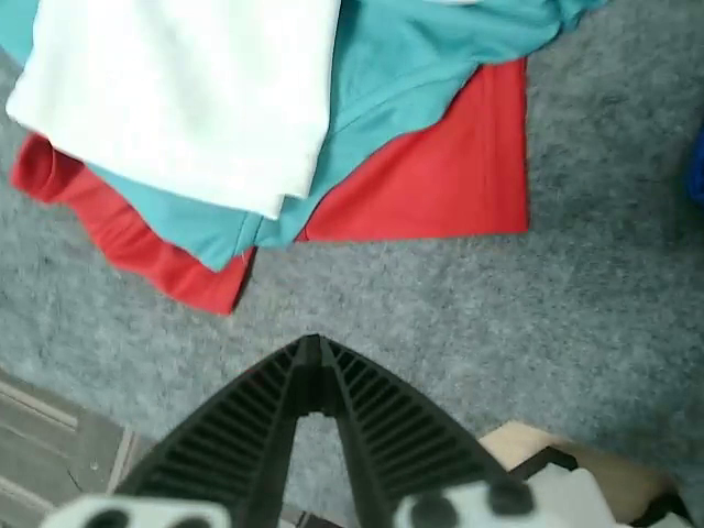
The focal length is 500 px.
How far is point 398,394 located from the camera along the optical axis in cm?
10.2

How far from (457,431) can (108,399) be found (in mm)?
265

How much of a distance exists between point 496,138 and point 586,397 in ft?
0.416

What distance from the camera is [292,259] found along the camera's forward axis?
25.8cm

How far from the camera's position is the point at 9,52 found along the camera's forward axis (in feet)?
0.806

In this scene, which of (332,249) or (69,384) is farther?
(69,384)

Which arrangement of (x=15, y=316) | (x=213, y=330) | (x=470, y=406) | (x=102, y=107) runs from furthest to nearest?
1. (x=15, y=316)
2. (x=213, y=330)
3. (x=470, y=406)
4. (x=102, y=107)

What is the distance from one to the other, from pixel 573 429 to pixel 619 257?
0.082 metres

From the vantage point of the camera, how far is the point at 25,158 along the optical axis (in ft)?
0.806

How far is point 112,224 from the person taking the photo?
0.877ft

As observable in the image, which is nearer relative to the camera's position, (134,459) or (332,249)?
(332,249)

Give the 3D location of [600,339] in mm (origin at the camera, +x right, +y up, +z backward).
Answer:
(114, -34, -228)

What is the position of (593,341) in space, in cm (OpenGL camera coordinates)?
(11.2, -3.5, -22.9)

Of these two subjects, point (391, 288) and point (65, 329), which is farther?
point (65, 329)

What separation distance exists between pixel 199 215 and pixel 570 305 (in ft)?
0.569

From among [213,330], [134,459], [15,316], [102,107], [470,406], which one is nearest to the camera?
[102,107]

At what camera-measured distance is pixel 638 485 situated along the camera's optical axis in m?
0.234

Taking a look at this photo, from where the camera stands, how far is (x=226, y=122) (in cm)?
21.8

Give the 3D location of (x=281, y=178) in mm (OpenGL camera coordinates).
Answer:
(-31, 39, -222)

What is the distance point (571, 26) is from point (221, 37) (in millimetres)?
151

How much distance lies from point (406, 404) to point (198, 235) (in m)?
0.152

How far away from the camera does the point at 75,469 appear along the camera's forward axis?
3.699 ft

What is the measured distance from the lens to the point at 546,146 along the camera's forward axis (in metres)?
0.225
